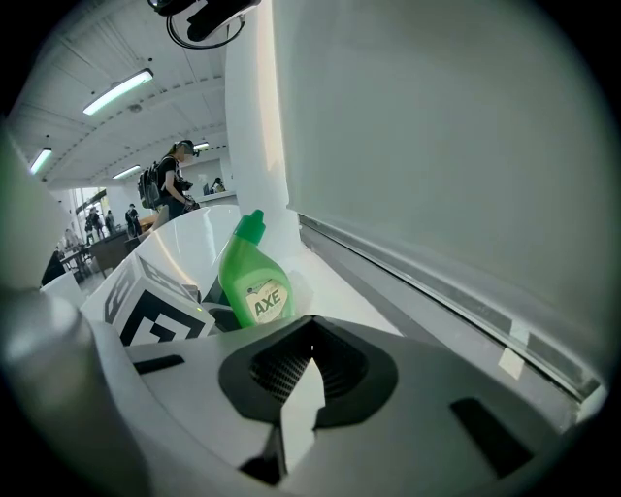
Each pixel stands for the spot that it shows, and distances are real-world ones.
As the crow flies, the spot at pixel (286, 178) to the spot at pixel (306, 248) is 30.5 cm.
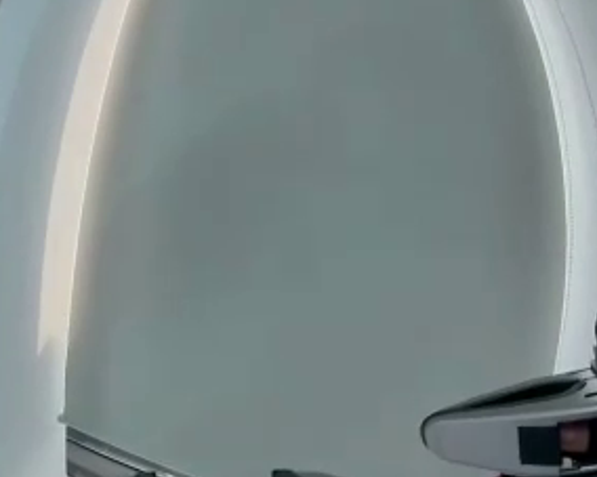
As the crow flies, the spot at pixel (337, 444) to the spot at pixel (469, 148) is 43.1 cm.
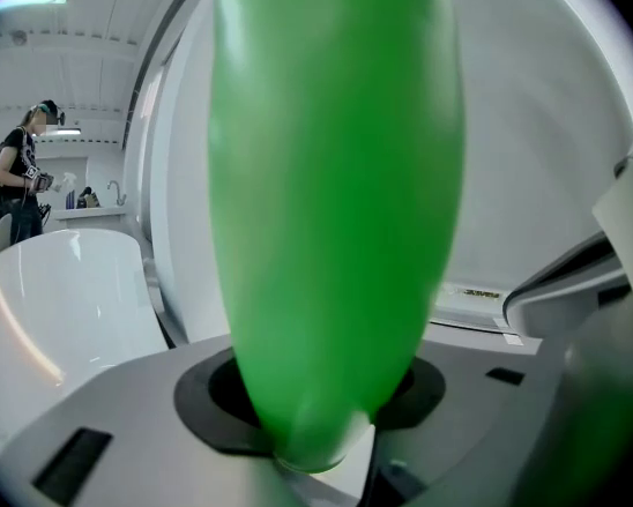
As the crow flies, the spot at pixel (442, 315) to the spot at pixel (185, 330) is 58.1 cm.
